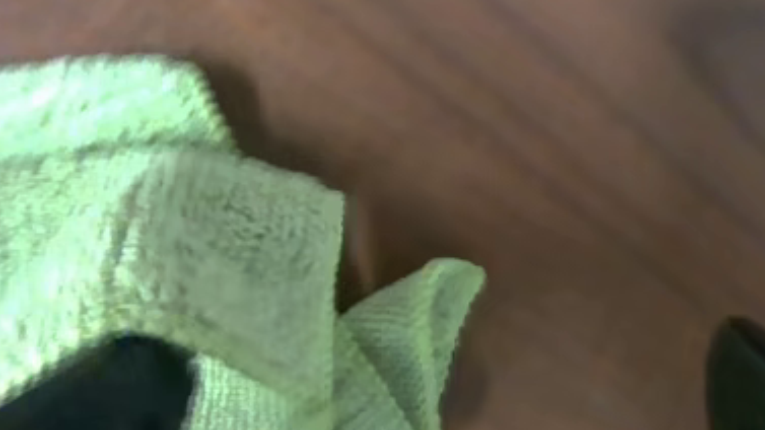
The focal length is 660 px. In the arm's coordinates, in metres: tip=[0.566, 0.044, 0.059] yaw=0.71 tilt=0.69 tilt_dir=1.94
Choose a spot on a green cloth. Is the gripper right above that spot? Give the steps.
Green cloth: pixel (45, 216)
Going straight down, the gripper lands at: (387, 332)
Gap right in the picture ~ -0.069 m
Gap up in the picture ~ 0.024 m
Picture right, in the arm's axes = (cos(yaw), sin(yaw)) = (cos(0.71), sin(0.71)) = (0.758, 0.652)
Picture up, in the arm's axes = (-sin(yaw), cos(yaw)) = (-0.652, 0.758)
Move = gap right * picture right + gap up * picture up = -0.069 * (0.758, 0.652) + 0.024 * (-0.652, 0.758) = (-0.068, -0.027) m
Goal = tip + move = (0.566, 0.044) + (-0.068, -0.027) = (0.498, 0.017) m
Length of the move = sqrt((-0.068)**2 + (-0.027)**2) = 0.073 m
Lined up (within 0.02 m)? 0.073 >= 0.02, so no
